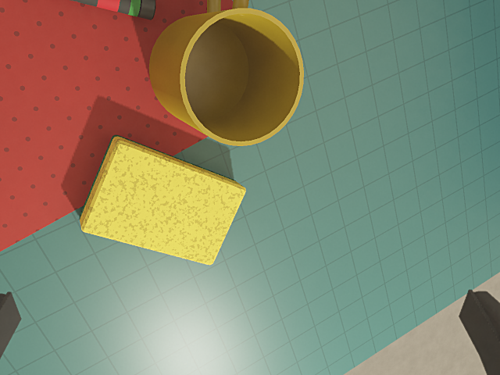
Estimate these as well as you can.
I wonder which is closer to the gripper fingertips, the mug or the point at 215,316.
The mug.
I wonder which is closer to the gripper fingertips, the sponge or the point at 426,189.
The sponge.
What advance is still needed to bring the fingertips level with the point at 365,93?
330 millimetres.
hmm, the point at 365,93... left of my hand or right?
Right.
